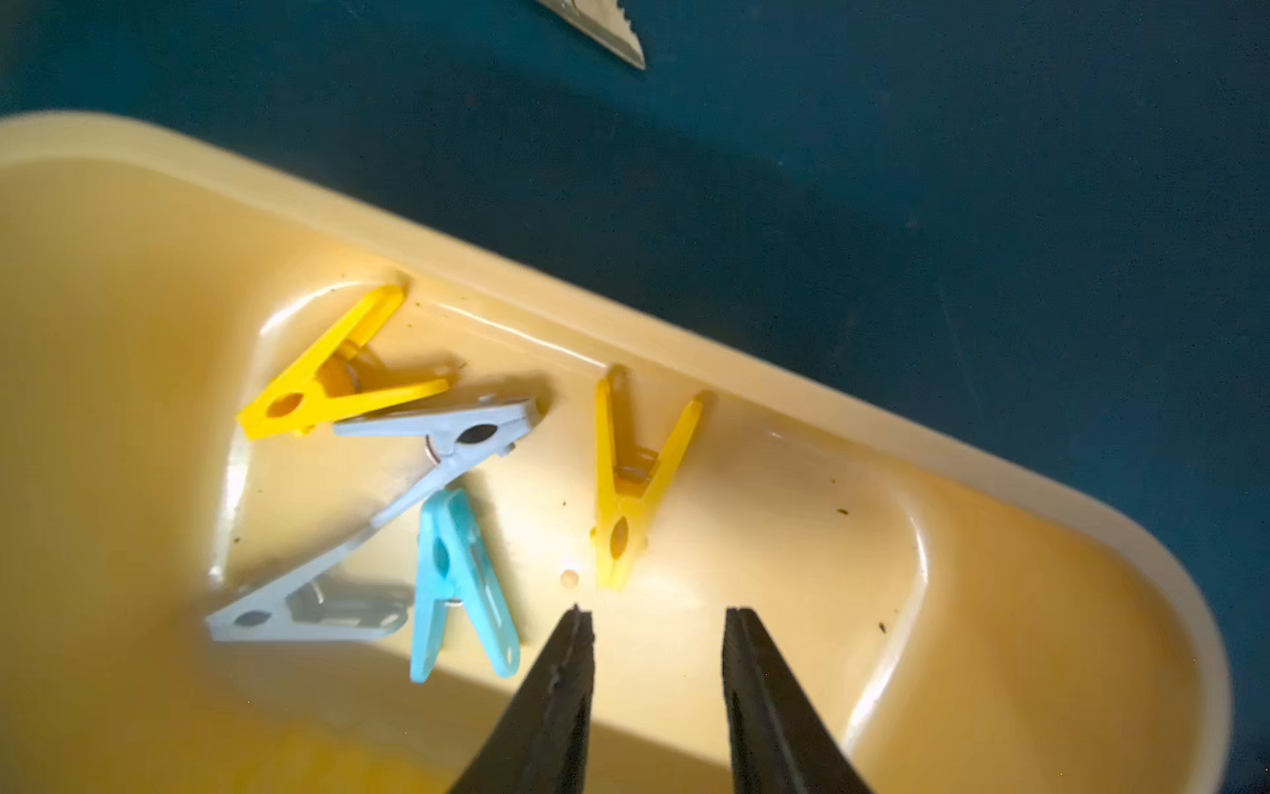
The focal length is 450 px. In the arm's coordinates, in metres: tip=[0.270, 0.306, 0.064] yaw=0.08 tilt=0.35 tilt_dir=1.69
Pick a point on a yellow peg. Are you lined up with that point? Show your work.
Yellow peg: pixel (626, 509)
Spot straight below the gripper: (654, 548)
Offset right in the image ≈ -0.008 m
Offset up in the image ≈ 0.016 m
Image right, in the arm's axes = (cos(yaw), sin(yaw)) = (cos(0.08), sin(0.08)) = (0.997, 0.080)
Image up, in the arm's axes = (-sin(yaw), cos(yaw)) = (-0.080, 0.997)
Move = offset right · image right + offset up · image up = -0.008 · (0.997, 0.080) + 0.016 · (-0.080, 0.997) = (-0.009, 0.015) m
New position = tip + move = (0.270, 0.306) + (-0.009, 0.015) = (0.261, 0.321) m
Length of the move = √((-0.009)² + 0.015²) = 0.017 m
Lined up (within 0.02 m)? 0.017 < 0.02, so yes
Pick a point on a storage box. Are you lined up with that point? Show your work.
Storage box: pixel (996, 653)
Spot straight below the gripper: (654, 548)
Offset right in the image ≈ 0.095 m
Offset up in the image ≈ -0.019 m
Image right, in the arm's axes = (cos(yaw), sin(yaw)) = (cos(0.08), sin(0.08)) = (0.997, 0.080)
Image up, in the arm's axes = (-sin(yaw), cos(yaw)) = (-0.080, 0.997)
Move = offset right · image right + offset up · image up = 0.095 · (0.997, 0.080) + (-0.019) · (-0.080, 0.997) = (0.096, -0.011) m
New position = tip + move = (0.270, 0.306) + (0.096, -0.011) = (0.366, 0.295) m
Length of the move = √(0.096² + (-0.011)²) = 0.097 m
Lined up (within 0.02 m)? 0.097 ≥ 0.02, so no
